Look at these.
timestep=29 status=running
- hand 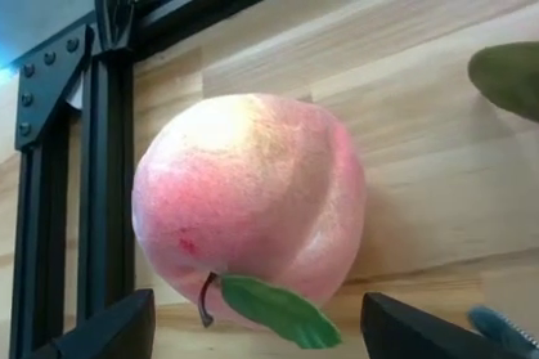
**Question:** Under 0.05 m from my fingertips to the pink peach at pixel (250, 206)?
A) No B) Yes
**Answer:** B

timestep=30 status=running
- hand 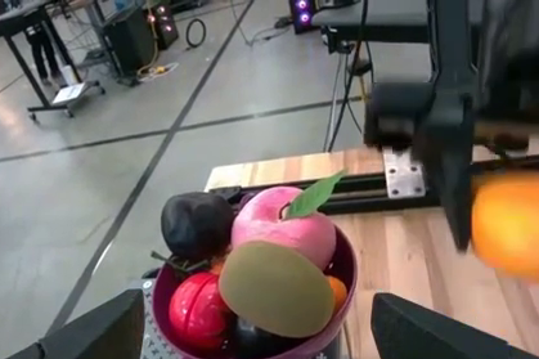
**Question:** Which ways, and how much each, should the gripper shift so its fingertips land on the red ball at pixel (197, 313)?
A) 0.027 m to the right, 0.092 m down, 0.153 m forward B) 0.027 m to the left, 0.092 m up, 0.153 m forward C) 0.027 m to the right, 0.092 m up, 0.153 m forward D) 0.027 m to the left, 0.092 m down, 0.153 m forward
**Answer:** D

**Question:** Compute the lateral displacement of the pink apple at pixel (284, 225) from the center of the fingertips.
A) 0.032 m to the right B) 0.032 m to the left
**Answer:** A

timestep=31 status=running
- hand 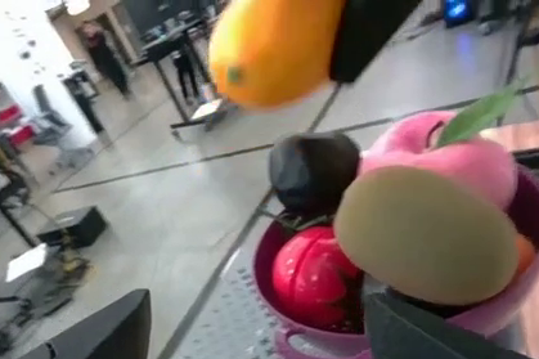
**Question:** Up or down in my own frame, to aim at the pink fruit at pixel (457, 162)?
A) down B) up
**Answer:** B

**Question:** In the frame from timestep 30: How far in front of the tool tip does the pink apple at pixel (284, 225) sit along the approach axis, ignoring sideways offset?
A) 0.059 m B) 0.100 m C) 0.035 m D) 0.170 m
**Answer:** D

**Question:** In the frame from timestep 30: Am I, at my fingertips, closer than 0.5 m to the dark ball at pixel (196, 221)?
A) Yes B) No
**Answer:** A

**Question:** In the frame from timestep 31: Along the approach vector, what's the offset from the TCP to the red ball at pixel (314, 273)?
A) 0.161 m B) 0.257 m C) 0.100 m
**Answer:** C

